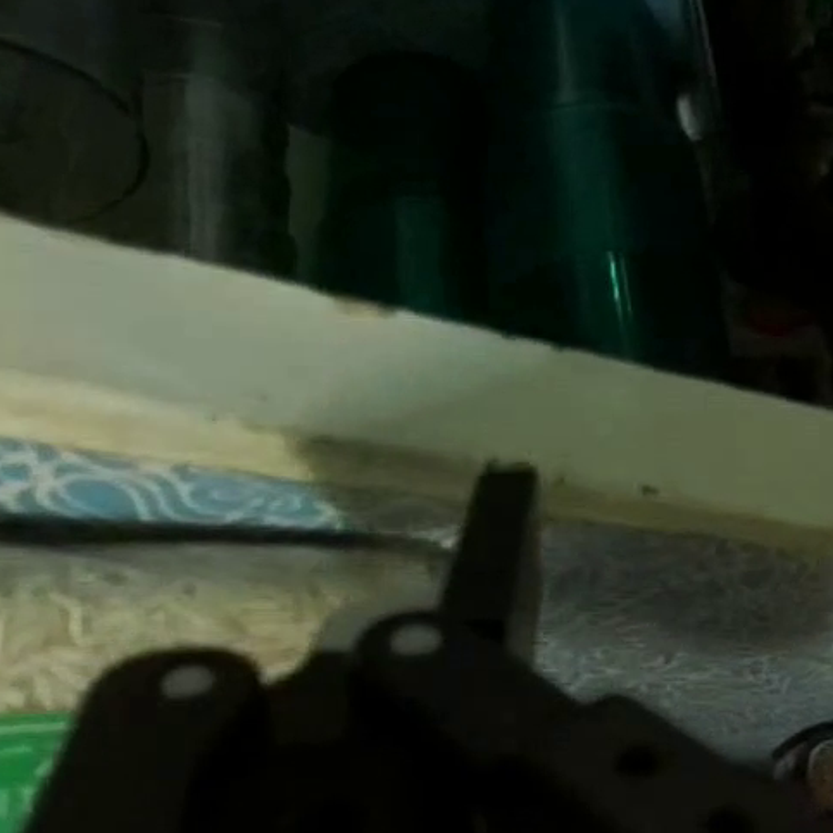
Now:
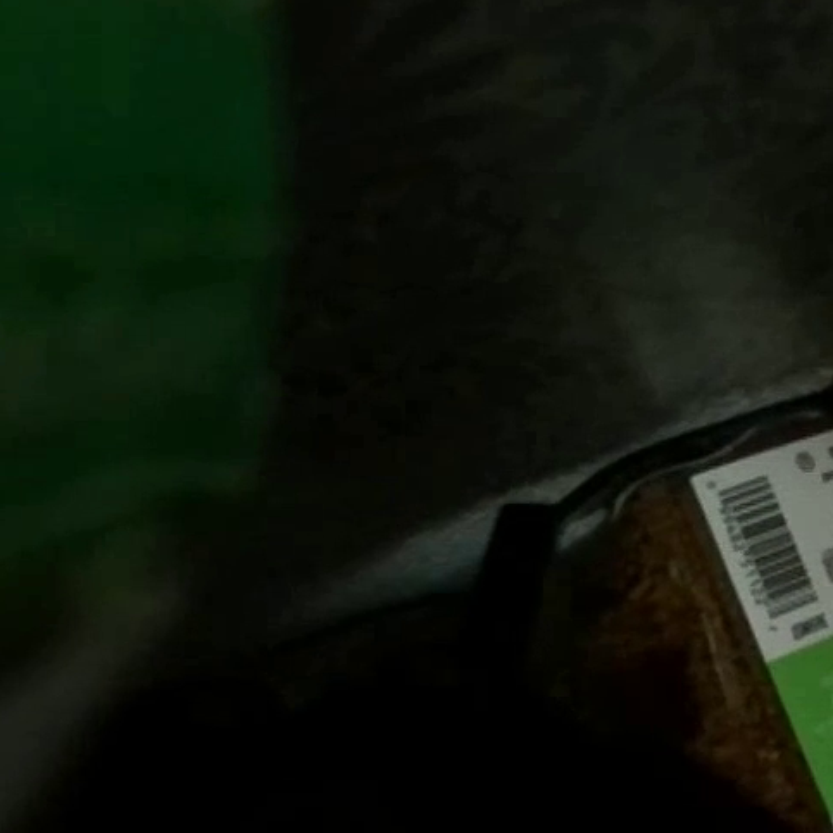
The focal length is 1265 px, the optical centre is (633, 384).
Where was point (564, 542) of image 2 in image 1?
[782, 769]
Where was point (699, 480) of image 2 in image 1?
out of view
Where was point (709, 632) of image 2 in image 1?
out of view
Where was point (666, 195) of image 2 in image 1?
[740, 642]
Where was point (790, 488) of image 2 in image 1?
out of view
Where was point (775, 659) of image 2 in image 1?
out of view
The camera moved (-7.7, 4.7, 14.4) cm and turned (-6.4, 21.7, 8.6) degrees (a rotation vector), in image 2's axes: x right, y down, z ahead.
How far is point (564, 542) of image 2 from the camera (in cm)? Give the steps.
In image 1: (782, 769)
Lens distortion: small
Without the rotation = (782, 769) rotated by (6.4, -21.7, -8.6) degrees = (344, 634)
Parallax in x = 344 - 564 = -220 px
Pixels from centre = 344 - 633 = -289 px
Depth = (focal length * move right - pixels from centre * move ahead) / parallax = (1265 * (-7.7) - (-289) * 14.4) / (-220) = (-9740.5 - (-4161.6)) / (-220) = -5578.9 / (-220) = 25.4 cm
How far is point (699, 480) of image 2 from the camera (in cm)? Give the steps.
In image 1: out of view, so can't triangulate
Depth ≈ 23.6 cm
